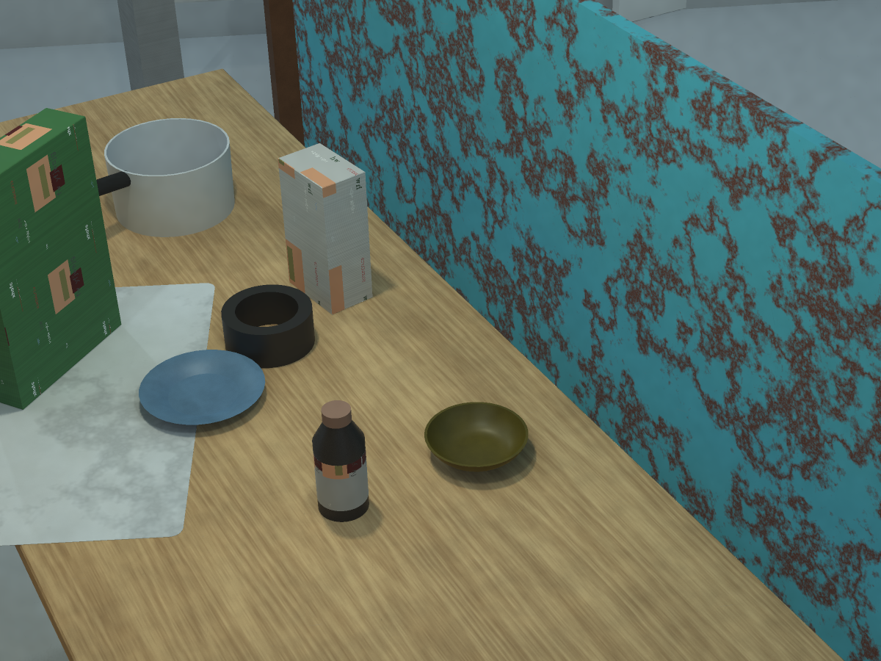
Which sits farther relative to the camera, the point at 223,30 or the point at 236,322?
the point at 223,30

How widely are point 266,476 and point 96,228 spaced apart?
0.385 m

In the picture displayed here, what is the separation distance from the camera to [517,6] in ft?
6.091

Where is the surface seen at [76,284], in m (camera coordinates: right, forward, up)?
(-0.427, 1.776, 0.054)

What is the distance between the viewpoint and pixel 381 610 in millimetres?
1463

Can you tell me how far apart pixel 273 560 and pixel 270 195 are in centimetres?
75.0

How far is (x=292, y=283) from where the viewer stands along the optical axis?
6.383 feet

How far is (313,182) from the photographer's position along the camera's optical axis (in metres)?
1.797

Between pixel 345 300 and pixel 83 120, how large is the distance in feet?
1.282

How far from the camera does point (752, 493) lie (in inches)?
67.28

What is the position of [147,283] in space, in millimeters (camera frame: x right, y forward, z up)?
(-380, 1959, 61)

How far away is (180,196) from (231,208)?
101 mm

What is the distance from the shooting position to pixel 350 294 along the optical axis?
1.891 metres

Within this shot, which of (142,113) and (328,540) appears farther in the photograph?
(142,113)

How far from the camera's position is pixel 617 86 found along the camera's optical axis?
1.710 meters

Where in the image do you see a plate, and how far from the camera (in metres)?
(202, 387), 1.761 metres

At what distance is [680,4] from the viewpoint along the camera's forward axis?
4473mm

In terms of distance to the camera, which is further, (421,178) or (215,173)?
(421,178)

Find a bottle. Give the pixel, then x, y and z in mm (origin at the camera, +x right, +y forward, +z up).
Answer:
(340, 464), at (-101, 1526, -135)
